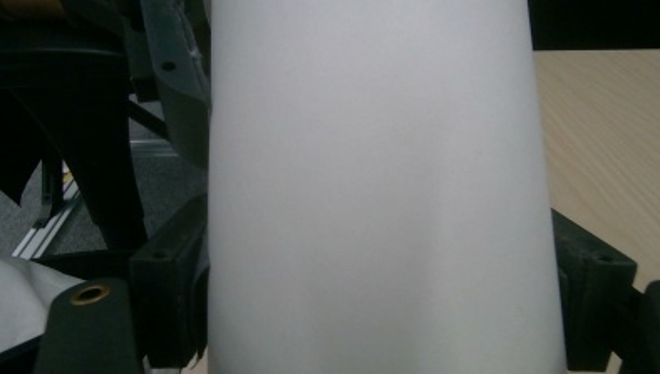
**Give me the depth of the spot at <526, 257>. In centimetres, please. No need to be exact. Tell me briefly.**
Roughly 6 cm.

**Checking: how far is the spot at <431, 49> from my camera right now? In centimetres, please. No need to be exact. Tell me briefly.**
Roughly 6 cm from the viewpoint.

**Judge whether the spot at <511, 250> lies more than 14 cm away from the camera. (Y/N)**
N

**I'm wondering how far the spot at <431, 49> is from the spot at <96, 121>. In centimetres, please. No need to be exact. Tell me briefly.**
Straight line: 38 cm.

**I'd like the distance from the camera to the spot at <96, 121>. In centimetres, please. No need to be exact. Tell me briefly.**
That's 35 cm.

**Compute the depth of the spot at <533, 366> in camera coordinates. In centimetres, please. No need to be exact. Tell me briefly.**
The spot at <533, 366> sits about 6 cm away.

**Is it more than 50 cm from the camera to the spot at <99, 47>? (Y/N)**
N

